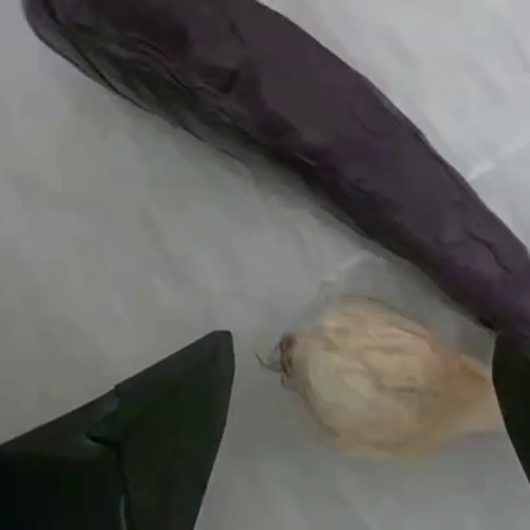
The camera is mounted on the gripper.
[request] Which way, leftward or rightward in the camera's view, must the pale cream garlic bulb be slid to knock into the dark purple eggplant?
[reply] Leftward
[request] Suppose the pale cream garlic bulb gets towed away from the dark purple eggplant. Which side of the pale cream garlic bulb is at the front, right or left?
[reply] Right
